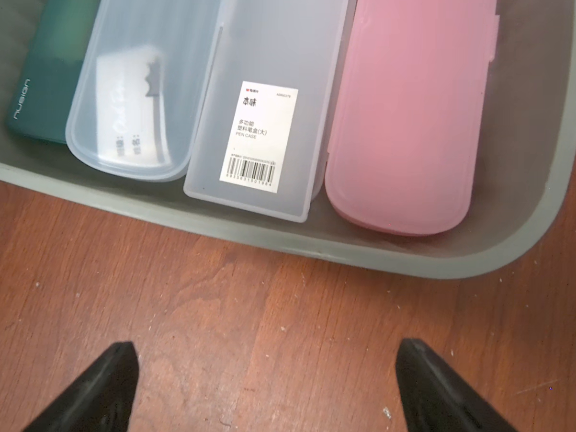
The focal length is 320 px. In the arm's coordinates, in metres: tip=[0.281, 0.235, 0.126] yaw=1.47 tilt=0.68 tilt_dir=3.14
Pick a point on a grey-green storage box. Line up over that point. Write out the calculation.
Grey-green storage box: pixel (371, 254)
Spot straight below the gripper: (288, 304)
Error right in the picture ≈ 0.041 m
Error up in the picture ≈ 0.030 m
Picture right, in the arm's axes = (cos(yaw), sin(yaw)) = (cos(1.47), sin(1.47)) = (0.101, 0.995)
Picture up, in the arm's axes = (-sin(yaw), cos(yaw)) = (-0.995, 0.101)
Move = error right × picture right + error up × picture up = 0.041 × (0.101, 0.995) + 0.030 × (-0.995, 0.101) = (-0.026, 0.044) m
Target = tip + move = (0.281, 0.235) + (-0.026, 0.044) = (0.255, 0.279) m
Length of the move = √((-0.026)² + 0.044²) = 0.051 m
Lined up before moving (within 0.02 m)? 0.051 ≥ 0.02, so no
